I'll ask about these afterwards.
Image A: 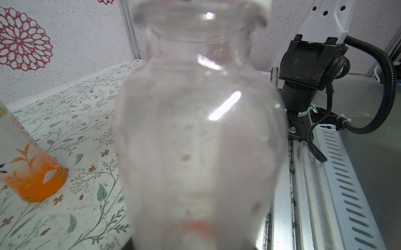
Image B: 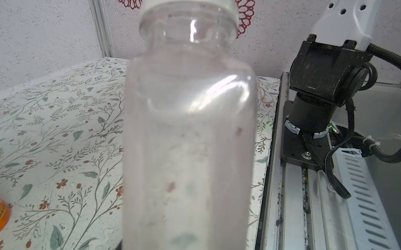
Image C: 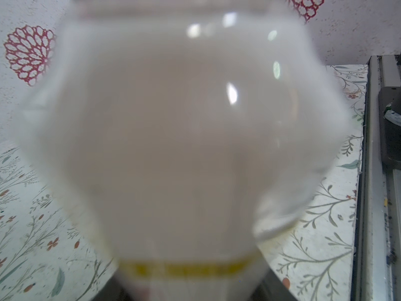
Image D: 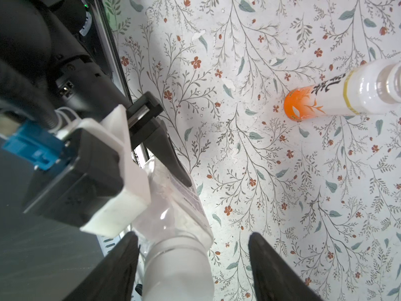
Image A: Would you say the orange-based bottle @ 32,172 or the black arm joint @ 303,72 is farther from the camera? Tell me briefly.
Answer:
The black arm joint is the farther one.
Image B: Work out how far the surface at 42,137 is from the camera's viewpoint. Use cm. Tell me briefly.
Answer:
Maybe 34 cm.
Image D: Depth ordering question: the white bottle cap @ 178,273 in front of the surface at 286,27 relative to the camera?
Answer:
yes
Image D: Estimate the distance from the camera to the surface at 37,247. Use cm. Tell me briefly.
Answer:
30 cm from the camera.
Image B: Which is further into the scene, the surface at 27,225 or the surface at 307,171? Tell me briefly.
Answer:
That's the surface at 307,171.
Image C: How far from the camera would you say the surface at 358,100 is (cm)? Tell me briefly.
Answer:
The depth is 30 cm.
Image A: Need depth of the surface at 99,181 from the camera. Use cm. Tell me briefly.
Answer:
Maybe 24 cm.
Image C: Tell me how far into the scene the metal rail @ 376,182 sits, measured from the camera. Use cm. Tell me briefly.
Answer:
19 cm or so.
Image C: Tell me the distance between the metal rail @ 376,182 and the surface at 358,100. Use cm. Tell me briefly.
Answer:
I'd say 19 cm.
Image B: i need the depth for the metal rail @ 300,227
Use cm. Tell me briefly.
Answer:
The depth is 23 cm.
